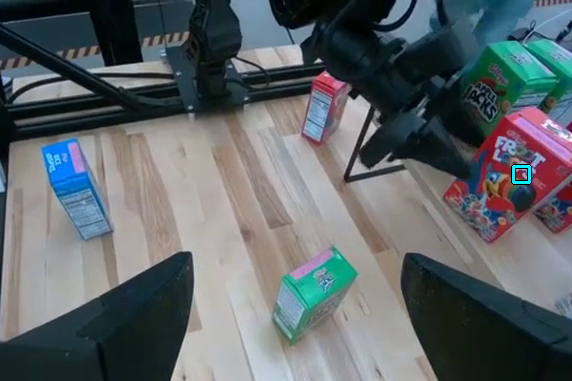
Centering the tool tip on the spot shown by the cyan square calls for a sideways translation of 22.1 centimetres right.
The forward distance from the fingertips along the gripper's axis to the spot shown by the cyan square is 22.3 centimetres.
